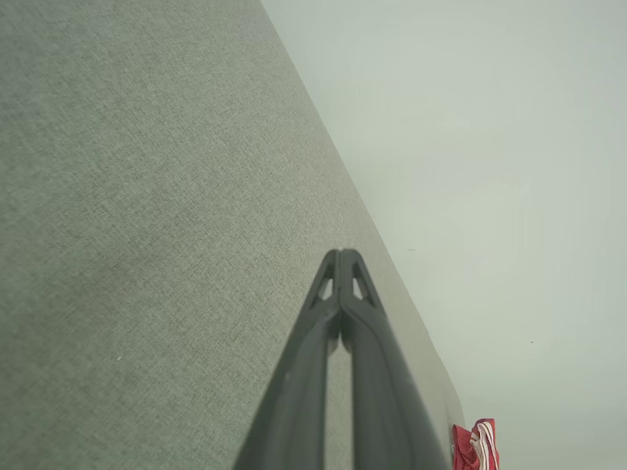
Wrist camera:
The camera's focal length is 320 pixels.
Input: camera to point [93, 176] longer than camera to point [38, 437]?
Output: Yes
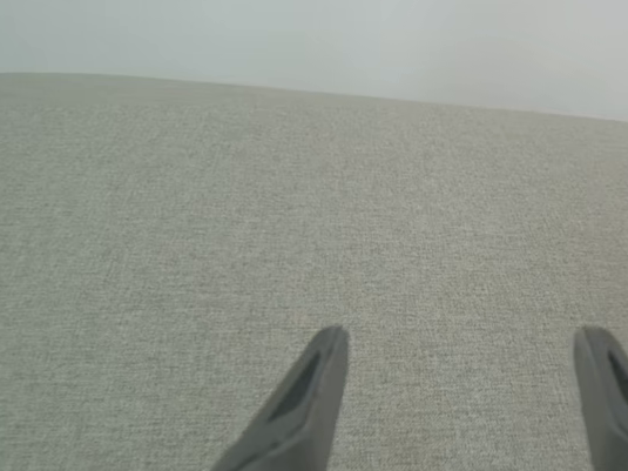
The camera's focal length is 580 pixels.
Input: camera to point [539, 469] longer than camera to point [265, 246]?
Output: No
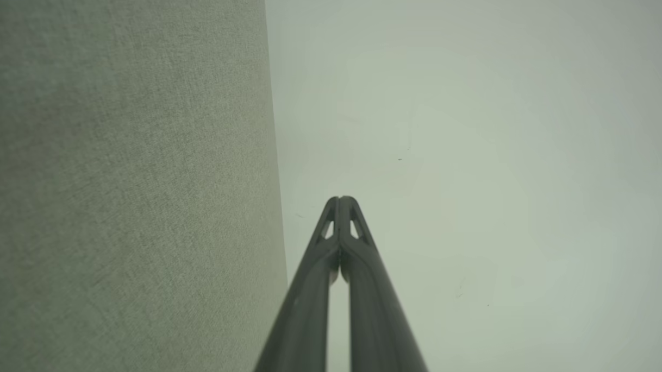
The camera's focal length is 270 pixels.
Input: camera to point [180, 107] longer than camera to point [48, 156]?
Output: Yes
